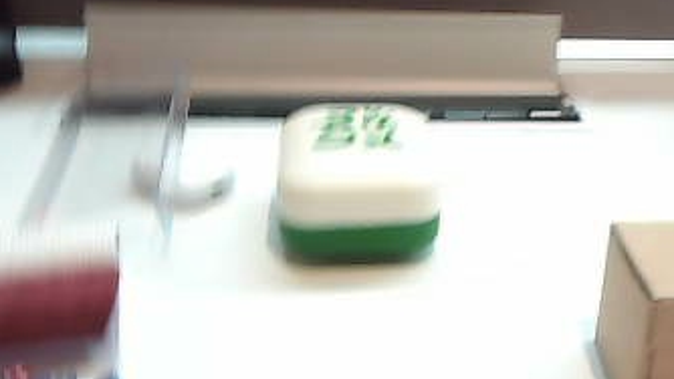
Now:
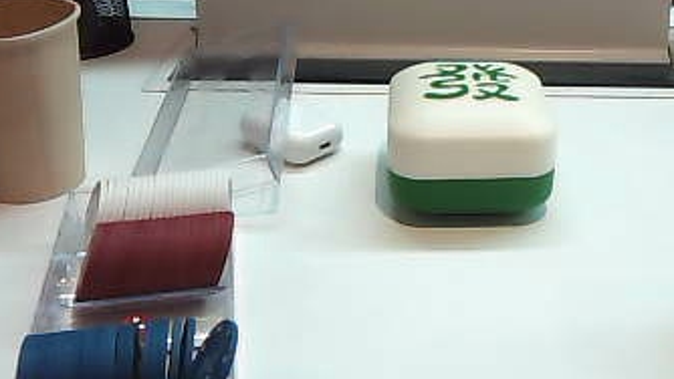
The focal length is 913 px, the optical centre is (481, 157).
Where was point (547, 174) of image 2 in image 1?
[433, 220]
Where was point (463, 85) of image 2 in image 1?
[351, 133]
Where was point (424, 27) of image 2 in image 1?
[320, 60]
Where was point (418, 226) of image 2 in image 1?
[307, 270]
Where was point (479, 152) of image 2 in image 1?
[366, 198]
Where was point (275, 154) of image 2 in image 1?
[165, 201]
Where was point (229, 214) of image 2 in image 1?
[115, 272]
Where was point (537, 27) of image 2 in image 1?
[431, 61]
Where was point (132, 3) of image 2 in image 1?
[20, 34]
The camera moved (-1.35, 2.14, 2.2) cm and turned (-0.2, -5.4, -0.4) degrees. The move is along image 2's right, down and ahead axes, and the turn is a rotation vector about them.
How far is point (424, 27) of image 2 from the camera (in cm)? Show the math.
Same point in image 1: (320, 60)
Lens distortion: small
Without the rotation = (320, 60) rotated by (0.2, 5.4, 0.4) degrees = (408, 57)
Shift in y = 57 - 27 = 30 px
Pixels from centre = 57 - 157 = -100 px
Depth = (focal length × move down - pixels from centre × move ahead) / shift = (913 × 2.14 - (-100) × 2.2) / 30 = (1953.82 - (-220)) / 30 = 2173.82 / 30 = 72.5 cm
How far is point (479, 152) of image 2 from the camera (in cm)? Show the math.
Same point in image 1: (366, 198)
Lens distortion: small
Without the rotation = (366, 198) rotated by (0.2, 5.4, 0.4) degrees = (452, 194)
Shift in y = 194 - 152 = 42 px
Pixels from centre = 194 - 157 = 37 px
Depth = (focal length × move down - pixels from centre × move ahead) / shift = (913 × 2.14 - 37 × 2.2) / 42 = (1953.82 - 81.4) / 42 = 1872.42 / 42 = 44.6 cm
